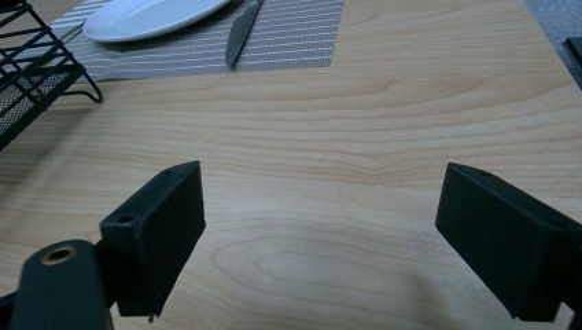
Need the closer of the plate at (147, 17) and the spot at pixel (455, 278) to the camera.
That would be the spot at pixel (455, 278).
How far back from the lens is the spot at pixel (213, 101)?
21.6 centimeters, roughly.
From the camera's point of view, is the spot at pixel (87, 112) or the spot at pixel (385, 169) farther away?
The spot at pixel (87, 112) is the farther one.
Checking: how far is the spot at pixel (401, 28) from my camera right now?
The camera is 23.1 centimeters from the spot at pixel (401, 28).
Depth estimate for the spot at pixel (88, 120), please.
It's about 23.4 centimeters away.
